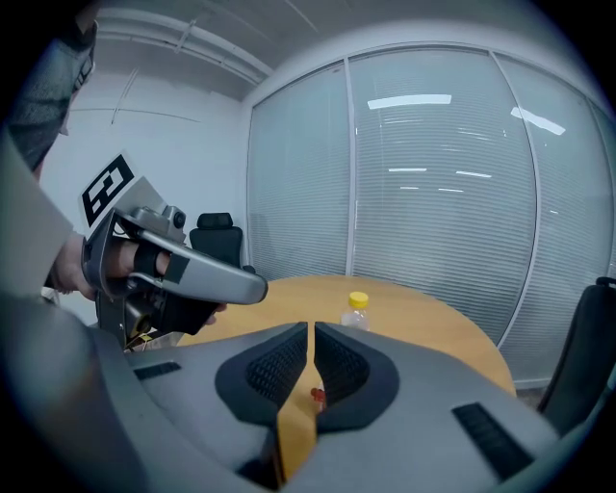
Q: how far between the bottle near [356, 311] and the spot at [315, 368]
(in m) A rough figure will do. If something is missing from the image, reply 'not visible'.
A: About 0.17 m.
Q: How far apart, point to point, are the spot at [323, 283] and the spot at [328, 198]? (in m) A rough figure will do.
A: ~0.55 m
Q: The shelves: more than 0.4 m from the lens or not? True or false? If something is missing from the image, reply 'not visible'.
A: not visible
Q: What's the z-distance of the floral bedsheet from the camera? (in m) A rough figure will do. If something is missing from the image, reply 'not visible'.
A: not visible
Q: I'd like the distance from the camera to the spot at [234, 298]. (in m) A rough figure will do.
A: That's 0.10 m.
